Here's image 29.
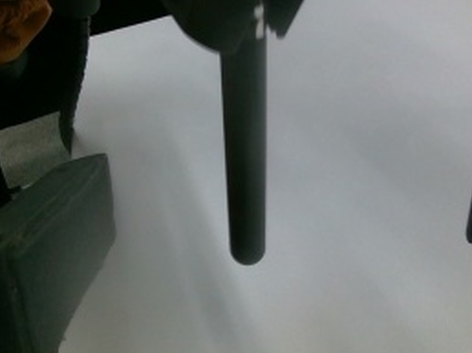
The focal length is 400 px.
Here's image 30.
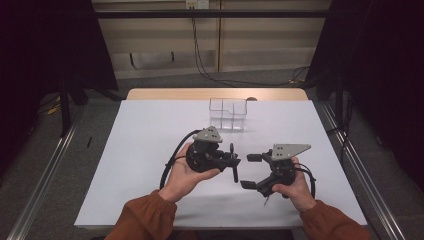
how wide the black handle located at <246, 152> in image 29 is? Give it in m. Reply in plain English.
Somewhere near 0.011 metres.
